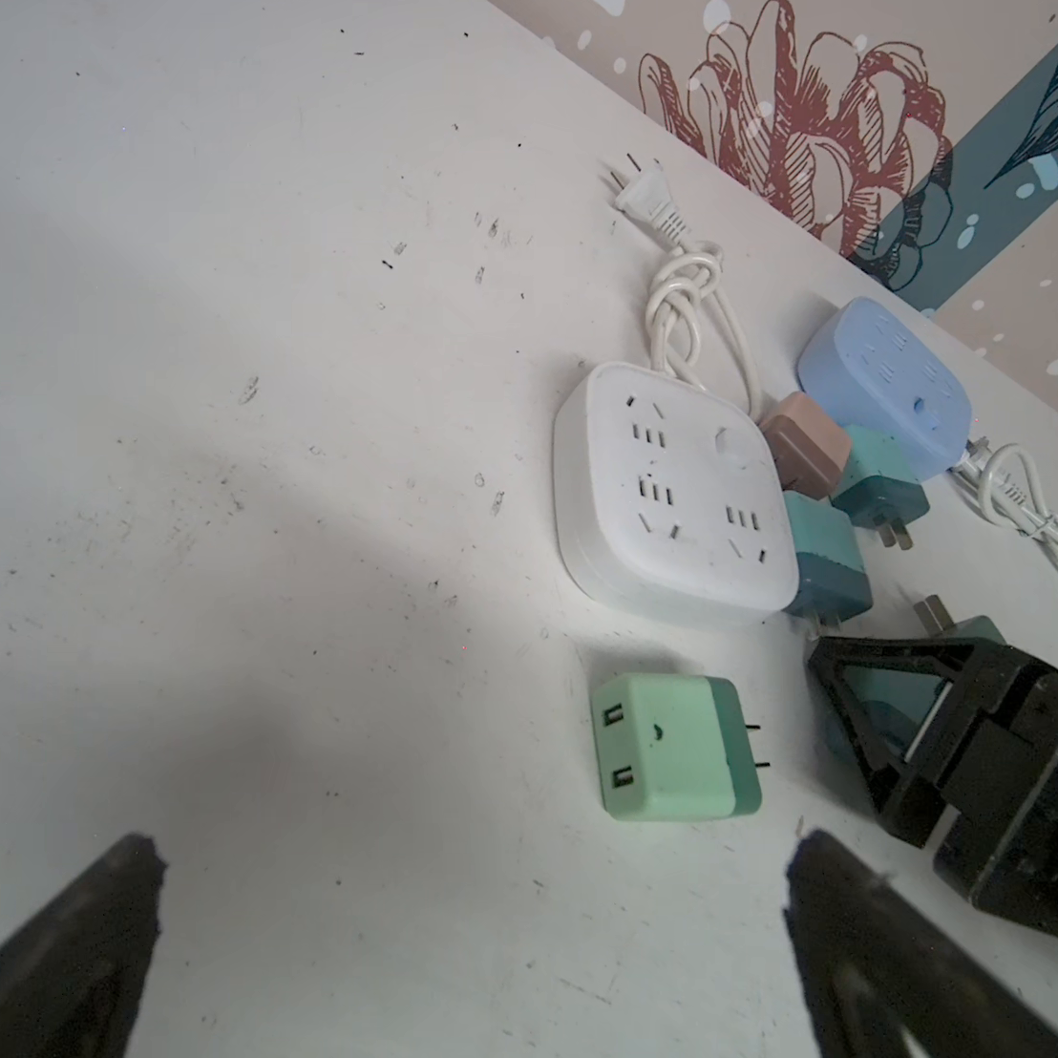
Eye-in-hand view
Does the light green two-tone cube plug near <675, 754> measure more than 4.6 inches in width? True or false?
False
which way does the light green two-tone cube plug near <675, 754> move in the image to get to the teal plug near <834, 583>, up or down?
Up
To get to the teal plug near <834, 583>, must the light green two-tone cube plug near <675, 754> move right or left in the picture?
Right
